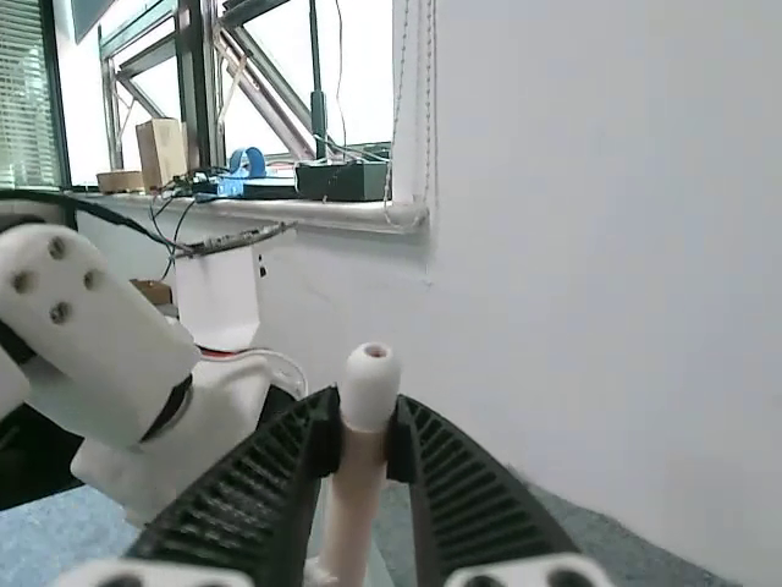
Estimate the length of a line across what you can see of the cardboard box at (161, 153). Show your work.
Actual size ~ 12.4 cm
Edge pixels: (139, 156), (186, 150)
Size in the image = sqrt((186 - 139)**2 + (156 - 150)**2) = 47 px
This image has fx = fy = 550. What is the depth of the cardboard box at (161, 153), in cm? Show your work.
Distance = focal length * actual size / size in the image = 550 * 12.4 / 47 = 145.1 cm
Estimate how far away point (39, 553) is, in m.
0.472
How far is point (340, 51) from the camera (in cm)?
108.1
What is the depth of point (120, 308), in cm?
14.3
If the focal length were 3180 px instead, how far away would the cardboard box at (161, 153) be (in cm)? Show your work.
Distance = focal length * actual size / size in the image = 3180 * 12.4 / 47 = 839.0 cm
